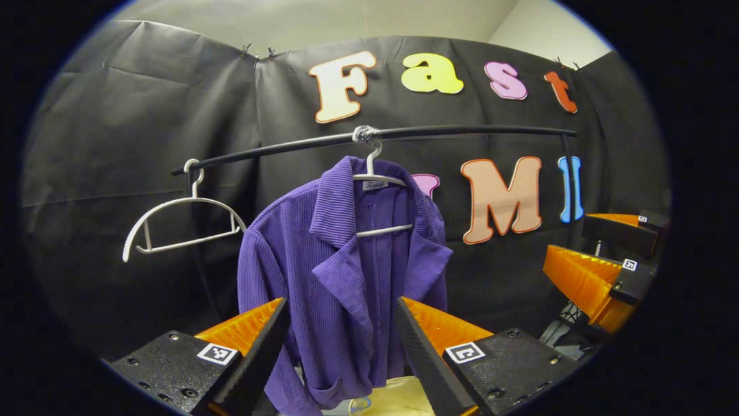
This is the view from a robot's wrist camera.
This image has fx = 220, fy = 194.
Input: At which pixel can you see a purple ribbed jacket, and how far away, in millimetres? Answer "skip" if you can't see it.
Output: (343, 272), 236 mm
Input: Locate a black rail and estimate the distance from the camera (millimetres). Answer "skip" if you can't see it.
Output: (453, 130), 329 mm
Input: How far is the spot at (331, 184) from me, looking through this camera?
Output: The spot at (331, 184) sits about 257 mm away.
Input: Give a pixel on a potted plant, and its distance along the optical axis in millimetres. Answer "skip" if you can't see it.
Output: skip
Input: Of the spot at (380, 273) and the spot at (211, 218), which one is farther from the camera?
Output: The spot at (211, 218), I'd say.
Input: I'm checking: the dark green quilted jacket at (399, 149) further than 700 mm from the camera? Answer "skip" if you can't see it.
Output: skip
